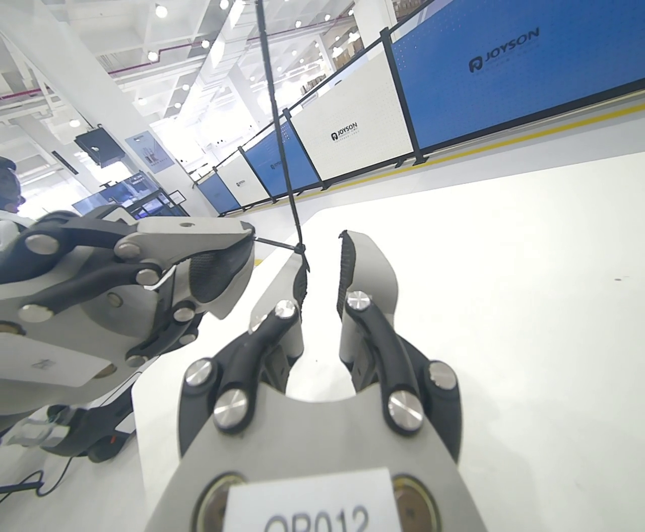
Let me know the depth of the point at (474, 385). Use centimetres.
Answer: Roughly 18cm from the viewpoint.
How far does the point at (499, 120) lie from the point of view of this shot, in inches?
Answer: About 72in from the camera.
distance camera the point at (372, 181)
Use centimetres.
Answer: Depth: 256cm.
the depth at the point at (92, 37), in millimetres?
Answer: Roughly 4461mm.
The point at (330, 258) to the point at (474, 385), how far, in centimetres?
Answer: 29cm
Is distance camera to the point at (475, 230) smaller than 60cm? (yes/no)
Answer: yes
